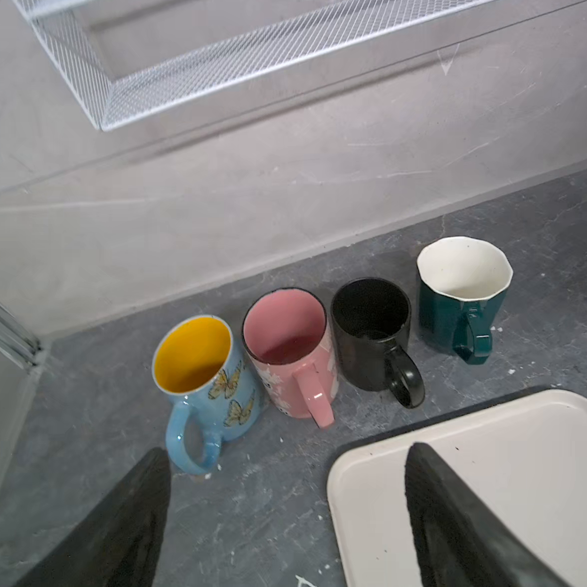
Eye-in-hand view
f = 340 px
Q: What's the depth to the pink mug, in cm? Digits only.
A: 38.0
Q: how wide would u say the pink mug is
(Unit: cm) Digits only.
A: 7.4
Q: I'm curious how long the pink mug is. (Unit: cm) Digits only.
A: 13.3
